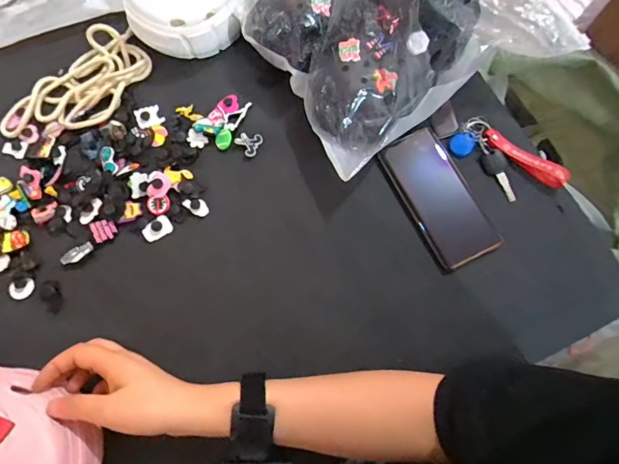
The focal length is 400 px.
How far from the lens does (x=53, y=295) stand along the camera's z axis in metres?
0.417

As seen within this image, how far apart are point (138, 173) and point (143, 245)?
0.080 metres

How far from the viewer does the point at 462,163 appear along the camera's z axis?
1.524 ft

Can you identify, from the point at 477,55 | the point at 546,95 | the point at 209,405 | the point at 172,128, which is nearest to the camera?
the point at 209,405

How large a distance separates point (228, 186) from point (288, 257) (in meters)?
0.108

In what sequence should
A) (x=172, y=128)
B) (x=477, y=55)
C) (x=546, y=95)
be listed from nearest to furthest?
1. (x=477, y=55)
2. (x=172, y=128)
3. (x=546, y=95)

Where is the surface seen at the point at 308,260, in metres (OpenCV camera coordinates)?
(-0.001, 0.031, 0.441)

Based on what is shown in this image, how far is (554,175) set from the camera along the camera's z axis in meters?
0.449

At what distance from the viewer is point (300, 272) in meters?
0.437

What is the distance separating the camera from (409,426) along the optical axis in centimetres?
33.2

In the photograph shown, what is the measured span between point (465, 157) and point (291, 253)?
23.4 centimetres

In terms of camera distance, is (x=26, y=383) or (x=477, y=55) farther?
(x=477, y=55)

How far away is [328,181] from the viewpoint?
46.1 cm

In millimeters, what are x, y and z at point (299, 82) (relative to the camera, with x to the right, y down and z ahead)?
(-11, -170, 450)

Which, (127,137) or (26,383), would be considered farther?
(127,137)

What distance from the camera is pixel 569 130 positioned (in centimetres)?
78.9

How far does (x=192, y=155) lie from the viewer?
0.463 metres

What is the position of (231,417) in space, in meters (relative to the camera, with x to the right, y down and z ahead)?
(-0.065, 0.153, 0.325)

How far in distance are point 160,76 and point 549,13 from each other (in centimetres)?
46.7

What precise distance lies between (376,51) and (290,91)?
0.376ft

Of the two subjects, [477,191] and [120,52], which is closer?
[477,191]

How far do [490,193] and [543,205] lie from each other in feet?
0.196

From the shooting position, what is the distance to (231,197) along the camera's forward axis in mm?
450
